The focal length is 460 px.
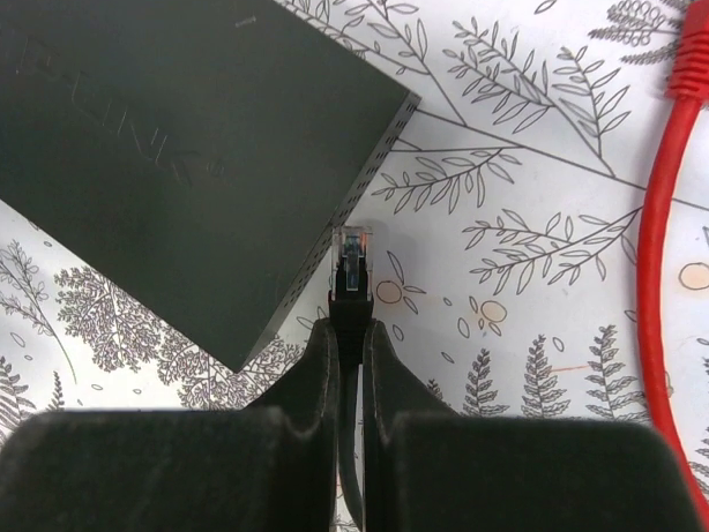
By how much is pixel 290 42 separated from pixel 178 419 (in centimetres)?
10.2

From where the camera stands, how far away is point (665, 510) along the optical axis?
0.030 m

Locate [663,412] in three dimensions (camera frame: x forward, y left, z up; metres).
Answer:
(0.132, -0.092, -0.044)

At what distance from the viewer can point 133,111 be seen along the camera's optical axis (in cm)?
12.8

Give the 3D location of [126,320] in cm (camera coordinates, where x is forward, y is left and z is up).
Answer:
(18.3, 9.2, -2.2)

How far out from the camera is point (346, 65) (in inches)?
4.31

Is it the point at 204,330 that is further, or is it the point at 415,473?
the point at 204,330

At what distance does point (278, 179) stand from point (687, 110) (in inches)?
4.10

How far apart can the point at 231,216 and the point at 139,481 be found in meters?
0.103

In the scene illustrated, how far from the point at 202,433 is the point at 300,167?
0.093m

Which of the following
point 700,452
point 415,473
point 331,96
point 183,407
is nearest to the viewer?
point 415,473

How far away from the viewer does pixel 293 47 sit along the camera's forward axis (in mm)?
112

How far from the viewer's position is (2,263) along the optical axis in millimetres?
193

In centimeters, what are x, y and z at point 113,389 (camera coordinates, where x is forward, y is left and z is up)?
(19.5, 10.4, -5.4)

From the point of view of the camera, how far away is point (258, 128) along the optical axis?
0.119 meters

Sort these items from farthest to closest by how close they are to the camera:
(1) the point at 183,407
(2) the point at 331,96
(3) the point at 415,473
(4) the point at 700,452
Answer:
(1) the point at 183,407, (4) the point at 700,452, (2) the point at 331,96, (3) the point at 415,473

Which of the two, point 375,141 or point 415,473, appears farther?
point 375,141

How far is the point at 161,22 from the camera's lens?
11.9 cm

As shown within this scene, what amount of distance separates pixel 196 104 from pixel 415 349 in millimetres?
100

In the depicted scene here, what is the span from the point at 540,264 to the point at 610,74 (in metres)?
0.054

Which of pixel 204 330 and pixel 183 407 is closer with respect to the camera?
pixel 204 330

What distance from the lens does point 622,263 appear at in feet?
0.422

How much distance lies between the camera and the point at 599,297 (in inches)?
5.22
